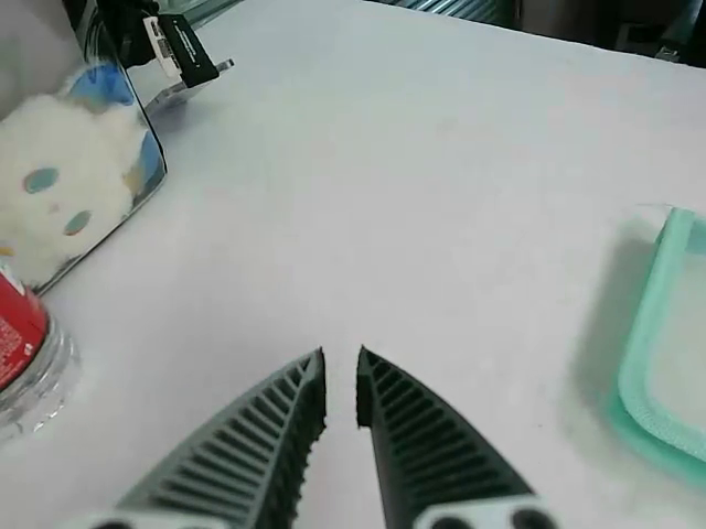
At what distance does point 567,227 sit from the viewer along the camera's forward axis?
0.882 ft

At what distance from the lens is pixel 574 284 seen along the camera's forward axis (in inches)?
9.69

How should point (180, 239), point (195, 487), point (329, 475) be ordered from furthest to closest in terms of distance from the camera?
point (180, 239)
point (329, 475)
point (195, 487)

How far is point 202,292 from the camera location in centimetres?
28.4

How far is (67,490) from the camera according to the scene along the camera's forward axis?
0.217 meters

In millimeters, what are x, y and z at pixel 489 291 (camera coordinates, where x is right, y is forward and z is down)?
(68, 251, 12)

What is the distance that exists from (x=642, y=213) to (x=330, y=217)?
0.174 meters

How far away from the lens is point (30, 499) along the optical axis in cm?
22.1

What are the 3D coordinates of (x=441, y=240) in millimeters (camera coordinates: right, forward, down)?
(49, 278, -15)

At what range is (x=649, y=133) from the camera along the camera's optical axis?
30.7 centimetres

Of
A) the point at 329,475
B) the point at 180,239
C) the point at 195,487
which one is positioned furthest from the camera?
the point at 180,239

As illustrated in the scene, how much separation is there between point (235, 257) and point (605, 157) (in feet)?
0.752

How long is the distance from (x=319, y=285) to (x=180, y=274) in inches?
3.41

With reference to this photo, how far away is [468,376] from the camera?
0.225 metres

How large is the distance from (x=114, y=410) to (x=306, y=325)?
0.332ft

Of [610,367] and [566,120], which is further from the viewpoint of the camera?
[566,120]

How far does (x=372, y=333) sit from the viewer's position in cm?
24.8

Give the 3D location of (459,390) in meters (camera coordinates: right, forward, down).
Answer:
(0.047, 0.222, 0.055)

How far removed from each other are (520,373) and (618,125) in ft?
0.627

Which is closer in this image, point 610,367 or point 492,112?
point 610,367

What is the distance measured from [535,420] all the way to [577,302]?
0.065 meters

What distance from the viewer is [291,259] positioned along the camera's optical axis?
0.290 meters
